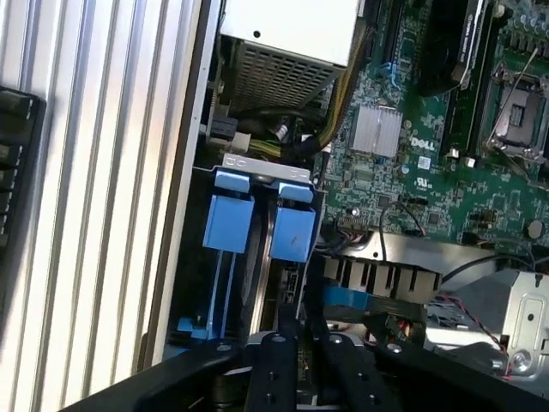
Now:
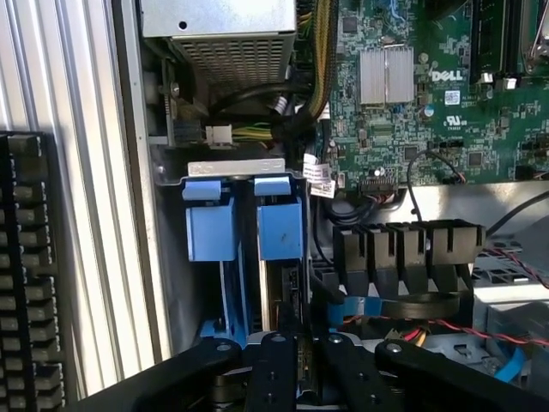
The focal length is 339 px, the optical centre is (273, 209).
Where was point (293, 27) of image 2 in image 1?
[346, 64]
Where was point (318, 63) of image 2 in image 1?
[336, 102]
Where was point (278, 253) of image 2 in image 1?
[286, 254]
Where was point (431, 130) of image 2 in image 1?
[404, 186]
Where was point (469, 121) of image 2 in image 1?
[434, 186]
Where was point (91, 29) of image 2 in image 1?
[116, 15]
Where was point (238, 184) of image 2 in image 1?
[255, 186]
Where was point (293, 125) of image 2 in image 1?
[302, 150]
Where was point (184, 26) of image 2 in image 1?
[257, 35]
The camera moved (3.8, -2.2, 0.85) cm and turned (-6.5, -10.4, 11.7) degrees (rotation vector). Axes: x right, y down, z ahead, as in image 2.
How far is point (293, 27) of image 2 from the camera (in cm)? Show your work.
Match in image 1: (346, 64)
Lens distortion: small
Without the rotation = (346, 64) rotated by (6.5, 10.4, -11.7) degrees = (381, -13)
Shift in x = 381 - 293 = 88 px
Pixels from centre = 381 - 273 = 108 px
Depth = (focal length × move right - pixels from centre × move ahead) / shift = (339 × 3.8 - 108 × 0.85) / 88 = (1288.2 - 91.8) / 88 = 1196.4 / 88 = 13.6 cm
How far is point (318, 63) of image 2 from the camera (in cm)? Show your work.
Match in image 1: (336, 102)
Lens distortion: small
Without the rotation = (336, 102) rotated by (6.5, 10.4, -11.7) degrees = (377, 33)
Shift in x = 377 - 318 = 59 px
Pixels from centre = 377 - 273 = 104 px
Depth = (focal length × move right - pixels from centre × move ahead) / shift = (339 × 3.8 - 104 × 0.85) / 59 = (1288.2 - 88.4) / 59 = 1199.8 / 59 = 20.3 cm
